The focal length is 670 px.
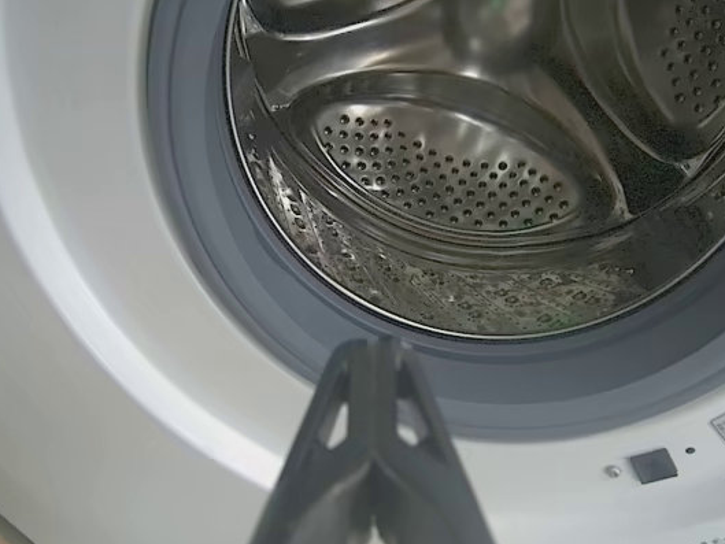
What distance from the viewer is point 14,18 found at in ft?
1.054

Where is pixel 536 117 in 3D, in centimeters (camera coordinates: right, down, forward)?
(17.4, -15.4, 68.5)

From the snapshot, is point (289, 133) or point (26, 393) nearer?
point (26, 393)

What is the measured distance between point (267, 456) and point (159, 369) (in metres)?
0.089

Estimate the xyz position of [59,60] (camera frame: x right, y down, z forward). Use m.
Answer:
(-0.143, -0.099, 0.330)

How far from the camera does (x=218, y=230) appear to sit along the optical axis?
1.190 ft

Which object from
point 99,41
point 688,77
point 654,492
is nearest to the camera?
point 99,41

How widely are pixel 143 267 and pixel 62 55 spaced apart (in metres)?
0.115

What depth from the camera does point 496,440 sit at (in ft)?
1.310

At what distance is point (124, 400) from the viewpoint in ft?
1.341

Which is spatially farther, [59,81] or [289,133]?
[289,133]

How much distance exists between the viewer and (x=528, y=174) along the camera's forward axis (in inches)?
28.24

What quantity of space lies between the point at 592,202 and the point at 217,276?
1.592 ft

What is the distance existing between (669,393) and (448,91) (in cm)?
41.6

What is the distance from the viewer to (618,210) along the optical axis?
2.382 feet

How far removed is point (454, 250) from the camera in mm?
758

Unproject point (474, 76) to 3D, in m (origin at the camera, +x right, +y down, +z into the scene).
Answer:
(0.109, -0.190, 0.672)

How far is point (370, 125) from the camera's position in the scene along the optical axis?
72.0 cm

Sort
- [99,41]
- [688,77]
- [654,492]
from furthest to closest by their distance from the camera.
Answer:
1. [688,77]
2. [654,492]
3. [99,41]

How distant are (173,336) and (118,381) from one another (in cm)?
4.2

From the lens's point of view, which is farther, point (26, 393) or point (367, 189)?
point (367, 189)

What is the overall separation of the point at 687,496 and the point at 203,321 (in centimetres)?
30.3

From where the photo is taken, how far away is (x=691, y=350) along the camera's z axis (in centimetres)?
34.7
